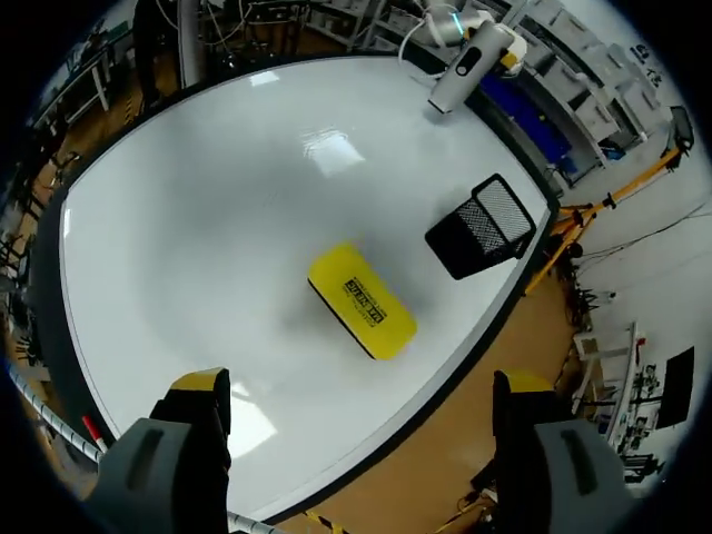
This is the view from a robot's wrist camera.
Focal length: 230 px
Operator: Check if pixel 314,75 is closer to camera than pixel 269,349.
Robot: No.
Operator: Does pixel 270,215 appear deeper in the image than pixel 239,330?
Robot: Yes.
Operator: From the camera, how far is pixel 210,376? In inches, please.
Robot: 2.9
